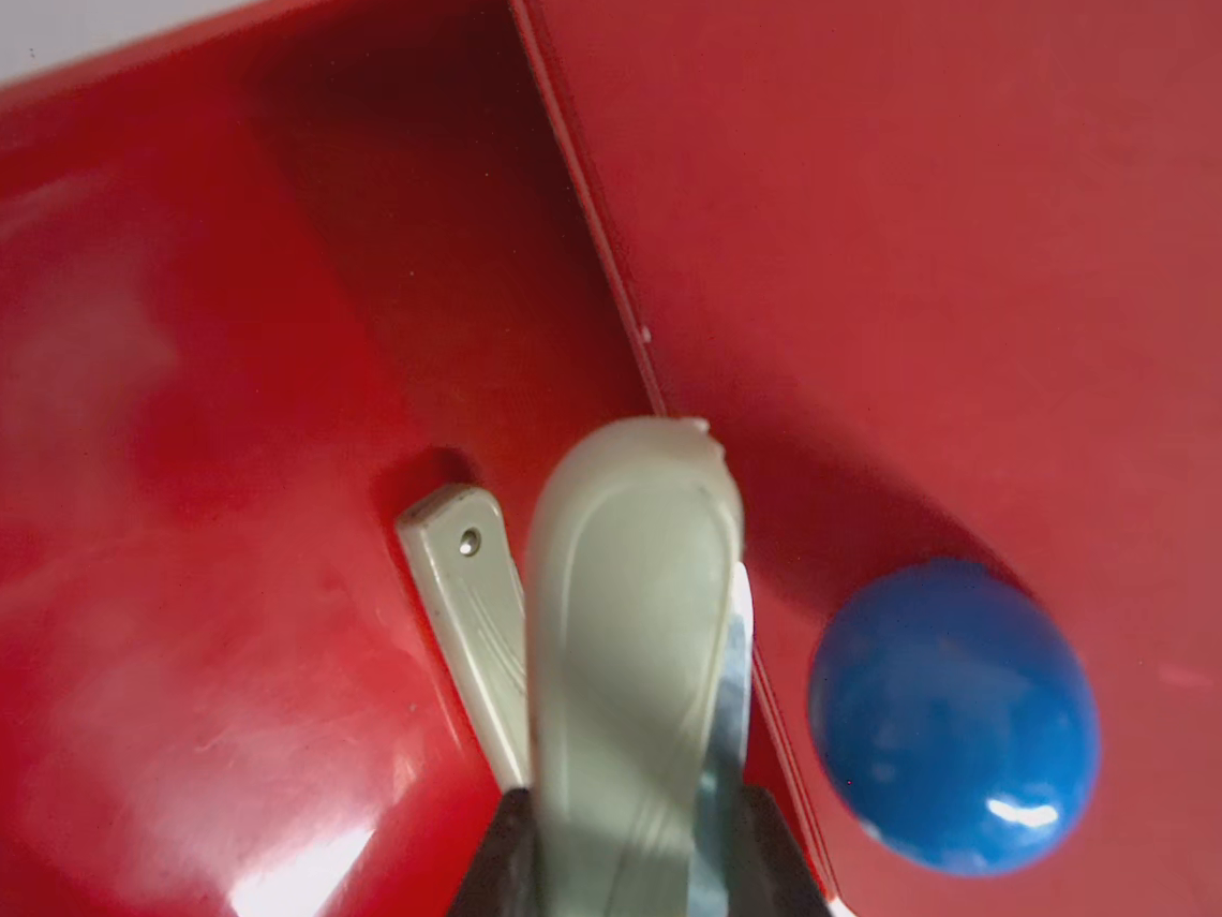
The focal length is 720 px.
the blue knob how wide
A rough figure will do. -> 0.03 m, roughly.
